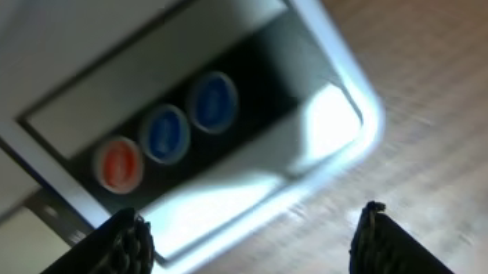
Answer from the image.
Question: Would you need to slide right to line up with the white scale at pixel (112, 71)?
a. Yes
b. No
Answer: b

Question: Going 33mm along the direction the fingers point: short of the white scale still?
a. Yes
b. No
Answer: b

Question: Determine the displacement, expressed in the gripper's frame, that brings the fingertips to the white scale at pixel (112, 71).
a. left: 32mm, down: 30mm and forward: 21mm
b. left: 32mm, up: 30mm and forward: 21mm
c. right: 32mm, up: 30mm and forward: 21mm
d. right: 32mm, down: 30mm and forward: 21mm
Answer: b

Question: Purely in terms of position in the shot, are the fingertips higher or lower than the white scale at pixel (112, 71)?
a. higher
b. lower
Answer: b

